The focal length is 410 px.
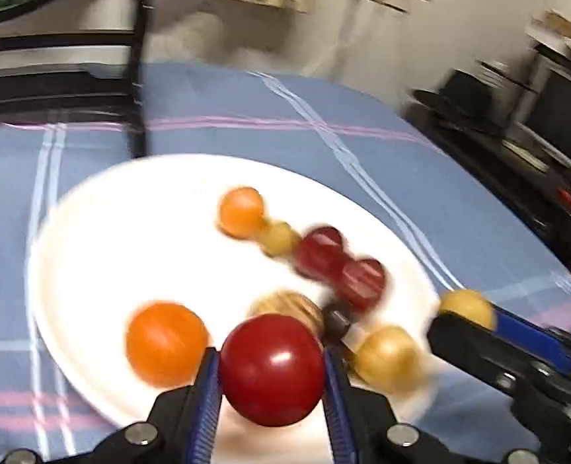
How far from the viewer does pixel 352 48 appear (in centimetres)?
117.1

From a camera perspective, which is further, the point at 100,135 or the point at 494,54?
the point at 494,54

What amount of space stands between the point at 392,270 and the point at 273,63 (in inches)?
38.39

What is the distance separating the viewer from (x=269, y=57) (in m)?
1.101

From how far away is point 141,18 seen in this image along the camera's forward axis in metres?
0.347

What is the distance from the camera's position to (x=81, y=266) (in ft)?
0.739

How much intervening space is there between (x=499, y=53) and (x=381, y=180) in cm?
139.4

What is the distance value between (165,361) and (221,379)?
2.96 inches

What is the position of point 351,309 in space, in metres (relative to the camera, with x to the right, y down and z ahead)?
(0.038, 0.044, 0.232)

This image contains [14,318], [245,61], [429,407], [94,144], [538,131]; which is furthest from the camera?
[538,131]

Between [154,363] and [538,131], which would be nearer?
[154,363]

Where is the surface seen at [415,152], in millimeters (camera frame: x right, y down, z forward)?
(175, -109, 524)

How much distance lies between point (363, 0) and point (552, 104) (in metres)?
0.805

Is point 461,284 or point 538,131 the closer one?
point 461,284

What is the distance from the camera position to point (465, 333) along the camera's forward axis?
13.7 cm

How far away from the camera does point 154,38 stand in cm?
95.1

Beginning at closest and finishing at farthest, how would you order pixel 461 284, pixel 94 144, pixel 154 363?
pixel 154 363, pixel 461 284, pixel 94 144

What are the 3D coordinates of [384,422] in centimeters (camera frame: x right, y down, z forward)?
(2.3, 4.3, 8.3)

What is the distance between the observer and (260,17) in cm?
101.7

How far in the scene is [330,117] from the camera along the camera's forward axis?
1.741ft

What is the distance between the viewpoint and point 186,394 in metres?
0.094

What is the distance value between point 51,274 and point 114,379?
0.070 metres

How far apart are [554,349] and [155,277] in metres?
0.226
